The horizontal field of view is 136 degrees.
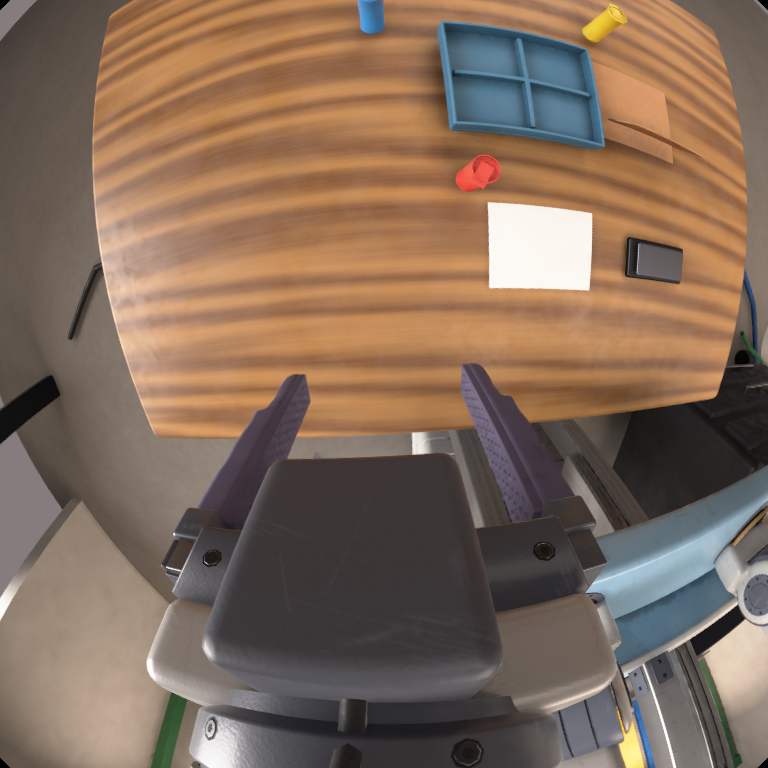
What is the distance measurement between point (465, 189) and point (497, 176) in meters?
0.065

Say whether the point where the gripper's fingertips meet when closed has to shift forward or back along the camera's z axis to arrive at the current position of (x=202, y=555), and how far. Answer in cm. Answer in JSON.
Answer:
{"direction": "back", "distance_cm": 11.4}

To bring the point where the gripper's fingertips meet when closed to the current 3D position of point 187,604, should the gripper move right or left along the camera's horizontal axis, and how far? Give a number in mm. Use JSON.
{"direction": "left", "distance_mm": 37}

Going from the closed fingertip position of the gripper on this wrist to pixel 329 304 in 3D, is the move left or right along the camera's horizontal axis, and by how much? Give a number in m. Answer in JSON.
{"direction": "left", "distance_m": 0.063}

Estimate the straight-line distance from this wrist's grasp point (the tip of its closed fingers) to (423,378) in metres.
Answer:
0.238

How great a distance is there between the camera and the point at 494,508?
0.570 m

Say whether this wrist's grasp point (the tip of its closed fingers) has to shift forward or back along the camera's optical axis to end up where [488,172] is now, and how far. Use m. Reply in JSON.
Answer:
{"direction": "forward", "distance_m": 0.067}

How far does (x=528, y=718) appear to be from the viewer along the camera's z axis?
0.023 meters

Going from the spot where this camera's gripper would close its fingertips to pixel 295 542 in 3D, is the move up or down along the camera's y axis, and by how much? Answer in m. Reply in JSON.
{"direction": "down", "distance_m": 0.020}

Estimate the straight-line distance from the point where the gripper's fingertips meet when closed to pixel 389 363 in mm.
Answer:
226

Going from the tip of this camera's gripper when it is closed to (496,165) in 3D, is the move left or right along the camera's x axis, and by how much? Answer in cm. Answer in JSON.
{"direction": "right", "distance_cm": 10.2}

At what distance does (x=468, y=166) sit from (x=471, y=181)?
0.077 ft

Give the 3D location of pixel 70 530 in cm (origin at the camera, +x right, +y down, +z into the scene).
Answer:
(-272.1, 127.1, 163.7)

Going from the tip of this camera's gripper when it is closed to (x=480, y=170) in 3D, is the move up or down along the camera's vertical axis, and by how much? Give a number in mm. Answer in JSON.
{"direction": "up", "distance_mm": 189}

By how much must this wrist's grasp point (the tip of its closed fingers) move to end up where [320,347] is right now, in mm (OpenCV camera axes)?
(-77, -44, 216)

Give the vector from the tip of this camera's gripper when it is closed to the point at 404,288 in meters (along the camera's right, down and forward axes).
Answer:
(0.023, -0.107, 0.183)

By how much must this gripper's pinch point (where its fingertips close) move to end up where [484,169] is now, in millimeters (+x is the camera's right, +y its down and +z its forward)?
(90, -191, 66)

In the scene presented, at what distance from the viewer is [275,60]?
8.77 inches

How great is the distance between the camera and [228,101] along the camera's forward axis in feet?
0.800
